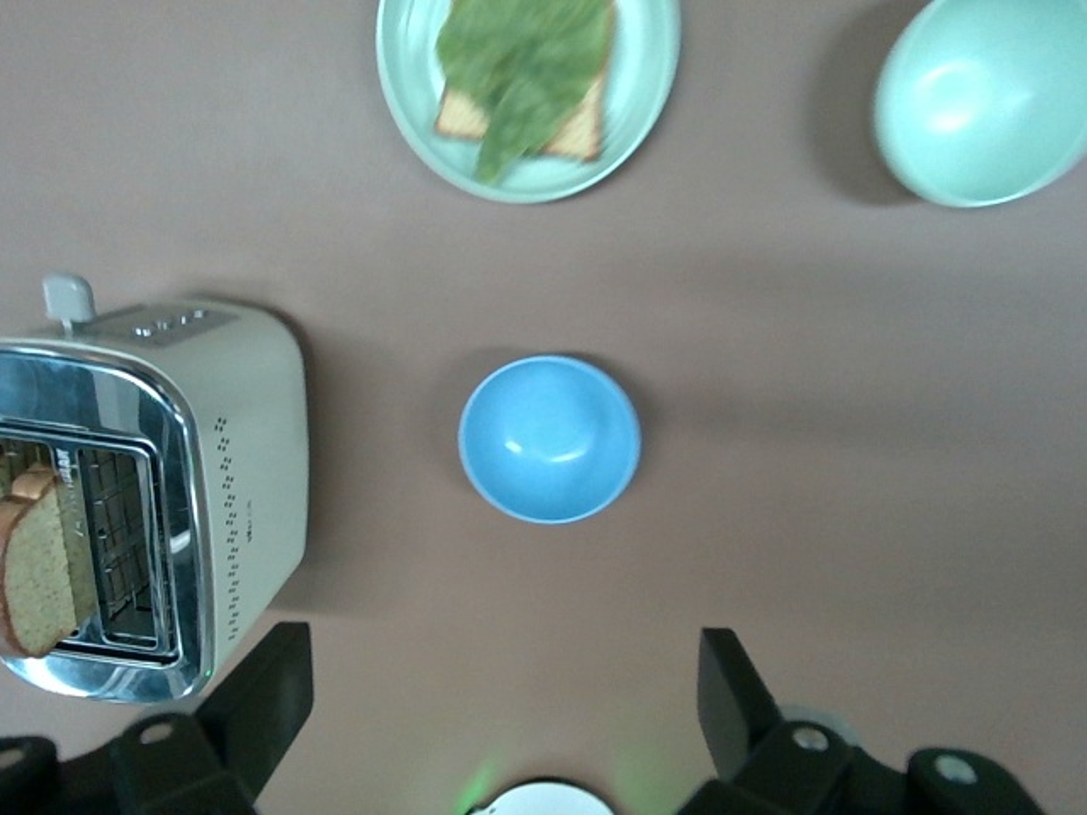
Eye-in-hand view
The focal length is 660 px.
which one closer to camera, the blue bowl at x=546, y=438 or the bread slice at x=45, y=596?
The bread slice.

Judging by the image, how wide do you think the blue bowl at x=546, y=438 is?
Approx. 13.9 centimeters.

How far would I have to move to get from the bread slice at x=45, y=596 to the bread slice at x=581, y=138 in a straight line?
Approx. 44.8 centimeters.

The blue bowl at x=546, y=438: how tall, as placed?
Approx. 4.2 centimeters.

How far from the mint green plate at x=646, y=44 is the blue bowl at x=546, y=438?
Approx. 29.9 centimeters.

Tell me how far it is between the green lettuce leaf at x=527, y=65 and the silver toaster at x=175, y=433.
Approx. 31.9 centimeters.

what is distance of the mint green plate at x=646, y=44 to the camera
Approx. 44.0 centimeters.

